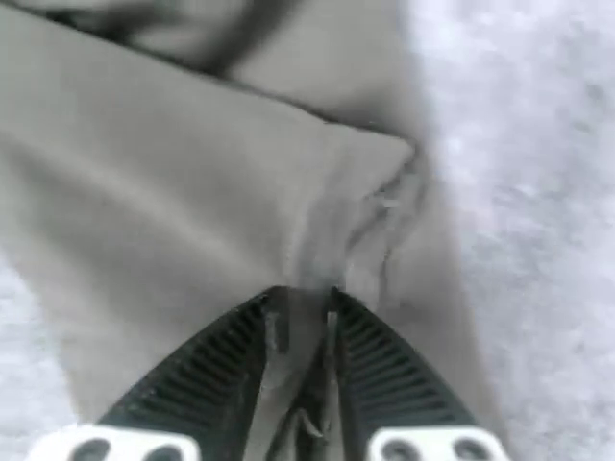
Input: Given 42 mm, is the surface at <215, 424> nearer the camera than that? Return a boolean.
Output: false
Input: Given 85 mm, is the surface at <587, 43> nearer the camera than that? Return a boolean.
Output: false
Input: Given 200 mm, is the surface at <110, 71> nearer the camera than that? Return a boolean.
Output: true
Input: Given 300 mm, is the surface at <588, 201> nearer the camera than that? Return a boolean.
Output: true
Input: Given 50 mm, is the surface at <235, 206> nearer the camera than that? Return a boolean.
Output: false
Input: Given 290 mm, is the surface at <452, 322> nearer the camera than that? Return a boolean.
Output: true
